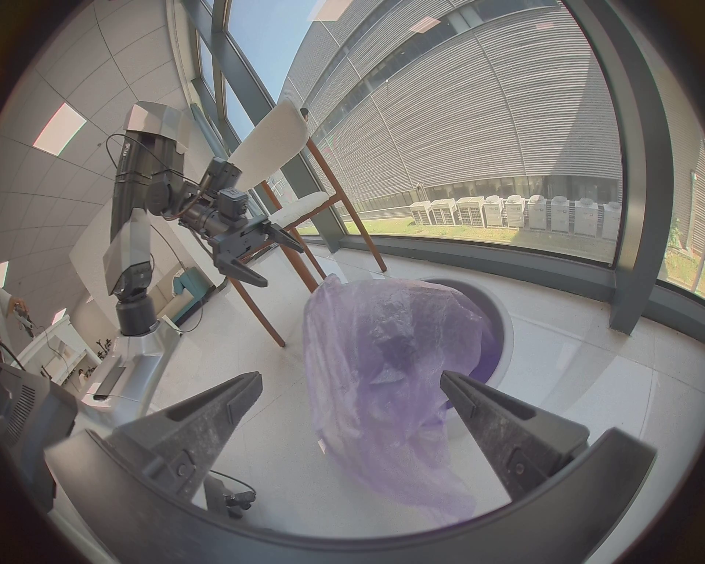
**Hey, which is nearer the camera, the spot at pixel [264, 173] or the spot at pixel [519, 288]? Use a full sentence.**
Out of the spot at pixel [264, 173] and the spot at pixel [519, 288], closest to the camera is the spot at pixel [519, 288].

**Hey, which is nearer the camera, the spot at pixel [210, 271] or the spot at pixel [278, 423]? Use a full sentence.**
Out of the spot at pixel [210, 271] and the spot at pixel [278, 423], closest to the camera is the spot at pixel [278, 423].

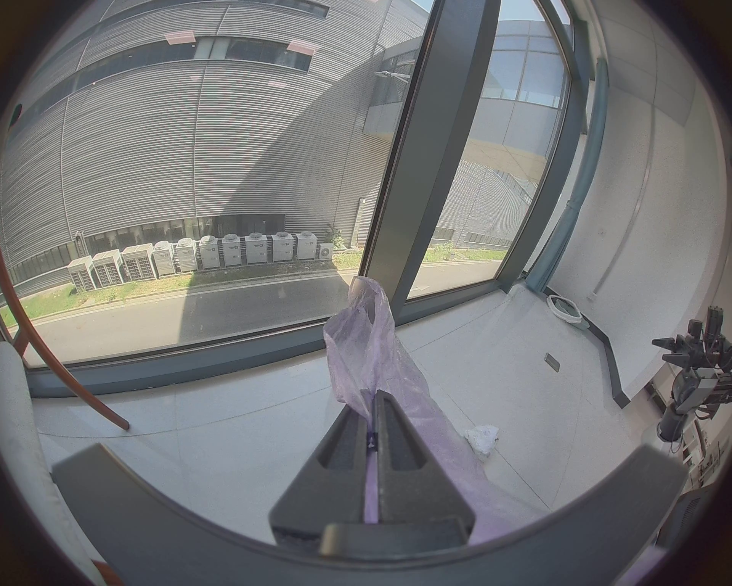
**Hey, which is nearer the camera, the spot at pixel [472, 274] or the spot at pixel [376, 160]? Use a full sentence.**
Out of the spot at pixel [472, 274] and the spot at pixel [376, 160], closest to the camera is the spot at pixel [376, 160].

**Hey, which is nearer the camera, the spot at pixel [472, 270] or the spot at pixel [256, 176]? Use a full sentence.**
Out of the spot at pixel [472, 270] and the spot at pixel [256, 176], closest to the camera is the spot at pixel [256, 176].

